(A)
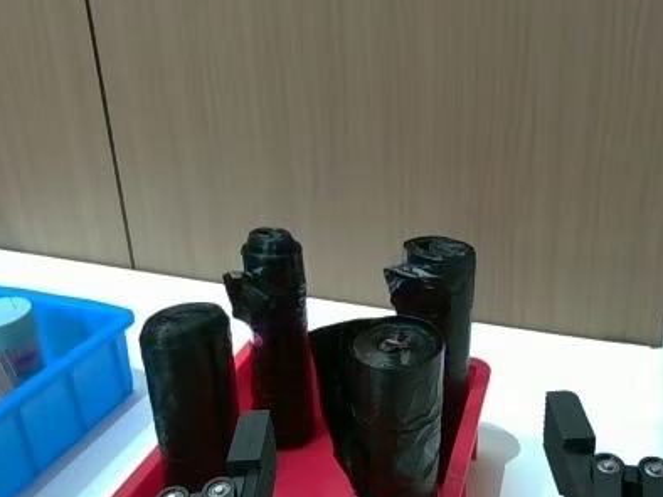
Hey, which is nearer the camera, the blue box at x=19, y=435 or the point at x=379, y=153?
blue box at x=19, y=435
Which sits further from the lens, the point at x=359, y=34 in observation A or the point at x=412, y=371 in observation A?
point at x=359, y=34 in observation A
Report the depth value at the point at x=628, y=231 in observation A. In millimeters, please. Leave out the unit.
555
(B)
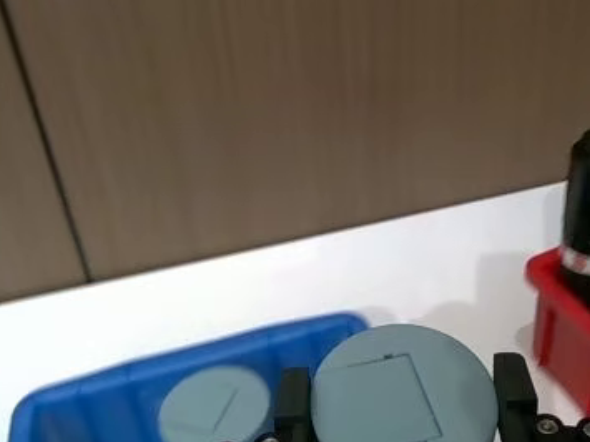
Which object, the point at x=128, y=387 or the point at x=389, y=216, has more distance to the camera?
point at x=389, y=216
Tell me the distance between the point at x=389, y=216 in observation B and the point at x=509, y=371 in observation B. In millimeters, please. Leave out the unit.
408
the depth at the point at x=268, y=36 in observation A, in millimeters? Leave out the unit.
616
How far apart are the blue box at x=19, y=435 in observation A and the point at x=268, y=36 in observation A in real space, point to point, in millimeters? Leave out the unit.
386
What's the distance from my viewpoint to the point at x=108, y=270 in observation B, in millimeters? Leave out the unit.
534
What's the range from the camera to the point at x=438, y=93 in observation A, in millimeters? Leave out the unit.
574
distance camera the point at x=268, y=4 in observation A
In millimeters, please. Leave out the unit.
603
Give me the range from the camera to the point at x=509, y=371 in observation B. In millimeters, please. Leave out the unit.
171
